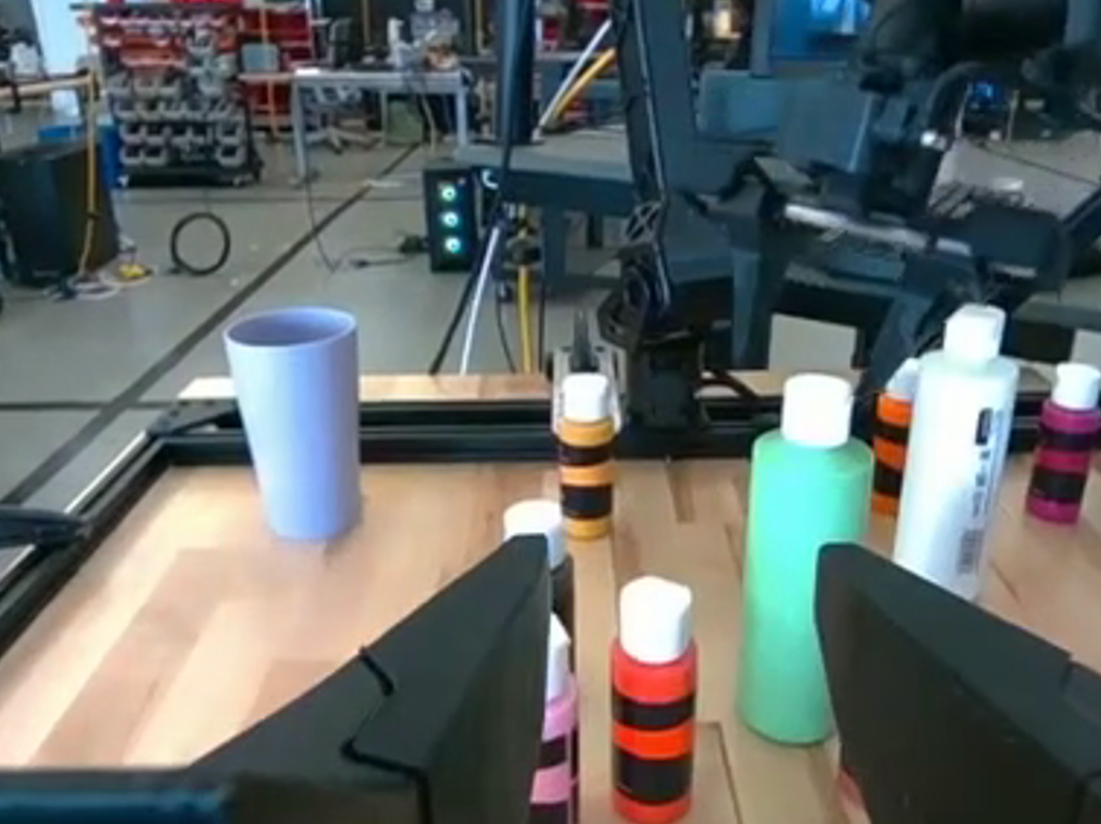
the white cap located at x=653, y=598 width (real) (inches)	1.1
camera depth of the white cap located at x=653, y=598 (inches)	13.8
